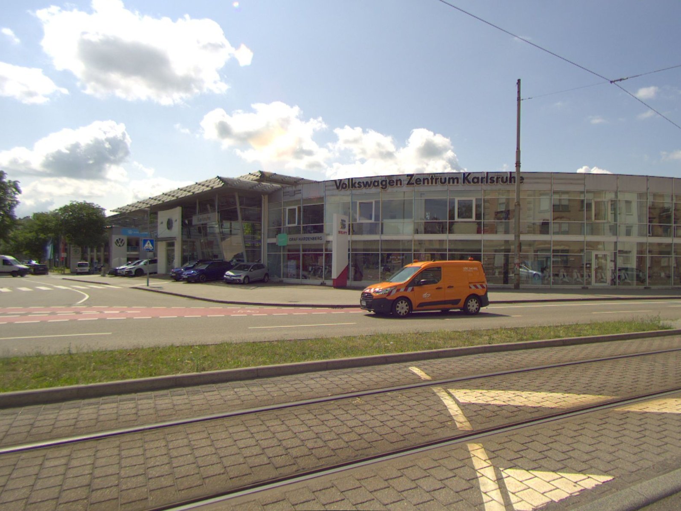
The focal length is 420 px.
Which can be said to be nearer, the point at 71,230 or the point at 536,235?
the point at 536,235

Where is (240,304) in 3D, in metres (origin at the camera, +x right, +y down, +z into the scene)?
(-3.95, 1.87, 16.55)

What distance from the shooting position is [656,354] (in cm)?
696

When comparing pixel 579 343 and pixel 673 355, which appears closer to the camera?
pixel 673 355

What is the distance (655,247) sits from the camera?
3313 cm

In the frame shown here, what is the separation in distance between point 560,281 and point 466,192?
26.6 feet

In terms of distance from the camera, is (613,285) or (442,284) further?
(613,285)

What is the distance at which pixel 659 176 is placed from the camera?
2785 cm

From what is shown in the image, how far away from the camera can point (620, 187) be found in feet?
89.7

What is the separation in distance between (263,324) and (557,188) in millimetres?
24045

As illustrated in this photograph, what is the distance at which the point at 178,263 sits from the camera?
127ft

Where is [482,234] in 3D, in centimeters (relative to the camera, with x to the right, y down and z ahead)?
(910, -127, 2688)

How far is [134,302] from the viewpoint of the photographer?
16.4m

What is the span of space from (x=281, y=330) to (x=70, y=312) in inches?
304

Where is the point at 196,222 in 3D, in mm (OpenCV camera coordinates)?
(-13609, -2964, 39660)

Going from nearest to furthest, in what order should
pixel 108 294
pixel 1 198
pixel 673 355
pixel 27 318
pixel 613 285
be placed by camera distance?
pixel 673 355, pixel 27 318, pixel 108 294, pixel 613 285, pixel 1 198

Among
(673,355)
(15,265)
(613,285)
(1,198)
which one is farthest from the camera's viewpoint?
(1,198)

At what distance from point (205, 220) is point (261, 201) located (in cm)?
916

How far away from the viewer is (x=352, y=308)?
15.3 m

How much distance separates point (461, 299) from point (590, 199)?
18.5 meters

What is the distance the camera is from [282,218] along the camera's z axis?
34.6 meters

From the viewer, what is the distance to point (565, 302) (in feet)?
57.5

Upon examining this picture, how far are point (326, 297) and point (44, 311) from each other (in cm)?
1060
